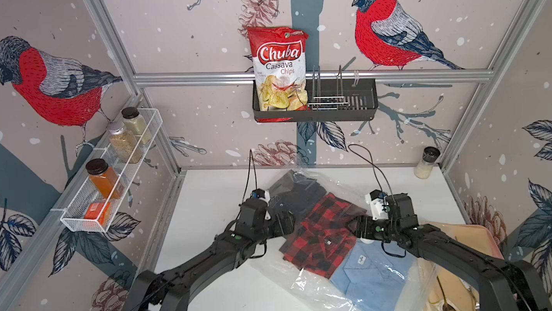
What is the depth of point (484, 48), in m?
0.915
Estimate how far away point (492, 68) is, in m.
0.932
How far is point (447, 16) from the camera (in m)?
0.846
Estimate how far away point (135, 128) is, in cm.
82.7
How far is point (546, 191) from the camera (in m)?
0.777
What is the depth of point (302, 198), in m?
1.083
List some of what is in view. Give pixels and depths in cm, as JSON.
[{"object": "small orange box", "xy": [95, 211], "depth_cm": 68.2}, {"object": "spice jar black lid", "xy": [129, 113], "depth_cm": 81.7}, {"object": "red Chuba cassava chips bag", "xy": [278, 55], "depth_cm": 83.1}, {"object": "pepper grinder black cap", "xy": [430, 155], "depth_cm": 111.6}, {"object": "orange sauce jar", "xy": [102, 176], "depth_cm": 67.0}]
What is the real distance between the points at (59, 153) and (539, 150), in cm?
127.2
